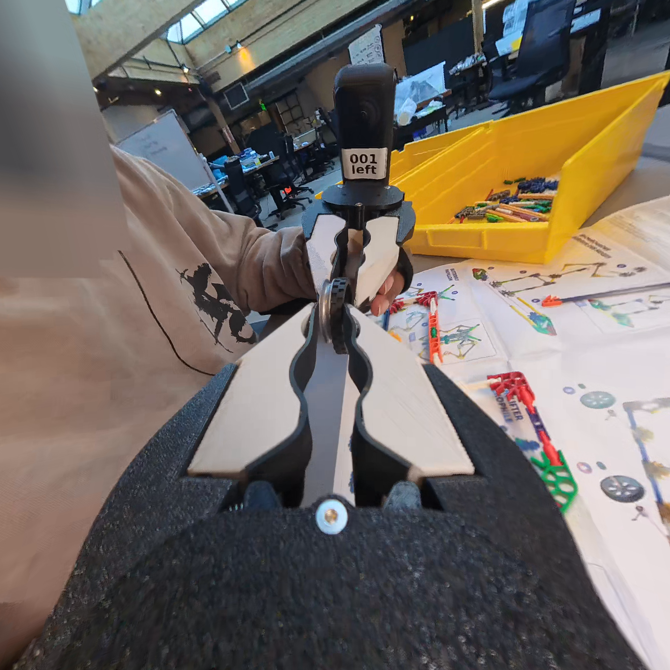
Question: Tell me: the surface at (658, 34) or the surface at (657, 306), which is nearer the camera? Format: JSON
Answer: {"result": "surface at (657, 306)"}

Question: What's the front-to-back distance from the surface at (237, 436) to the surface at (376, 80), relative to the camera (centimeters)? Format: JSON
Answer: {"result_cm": 12}

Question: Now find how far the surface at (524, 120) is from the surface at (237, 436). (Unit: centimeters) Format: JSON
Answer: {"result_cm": 62}

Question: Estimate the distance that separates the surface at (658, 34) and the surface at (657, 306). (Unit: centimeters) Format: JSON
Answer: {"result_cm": 621}

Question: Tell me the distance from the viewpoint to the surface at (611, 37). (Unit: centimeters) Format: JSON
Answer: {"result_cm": 391}

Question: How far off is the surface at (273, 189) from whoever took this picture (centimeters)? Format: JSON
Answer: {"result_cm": 445}

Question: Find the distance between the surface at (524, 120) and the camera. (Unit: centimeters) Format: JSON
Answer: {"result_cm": 45}

